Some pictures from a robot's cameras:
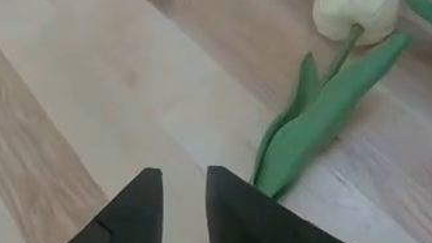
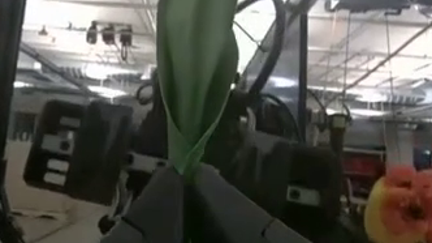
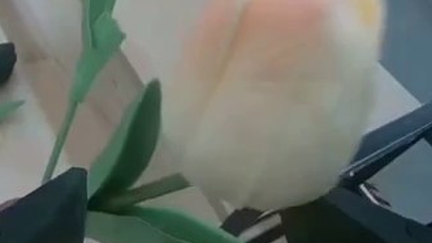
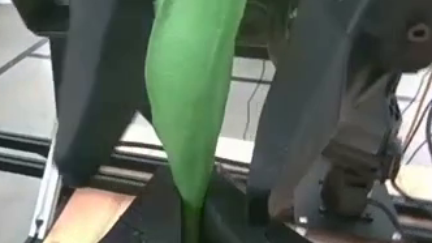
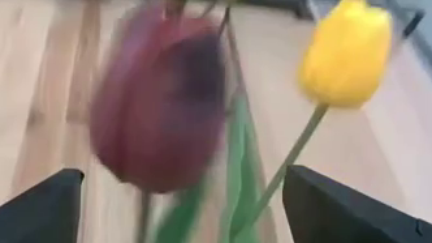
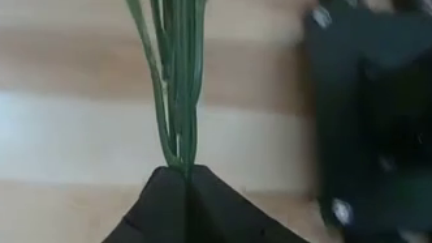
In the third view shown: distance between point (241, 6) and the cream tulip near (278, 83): 0.015 meters
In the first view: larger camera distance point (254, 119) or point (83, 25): point (83, 25)
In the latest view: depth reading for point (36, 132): 0.201 meters
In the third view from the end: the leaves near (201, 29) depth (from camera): 0.083 meters
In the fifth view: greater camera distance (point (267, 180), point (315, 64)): point (267, 180)
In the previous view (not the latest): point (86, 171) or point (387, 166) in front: point (387, 166)
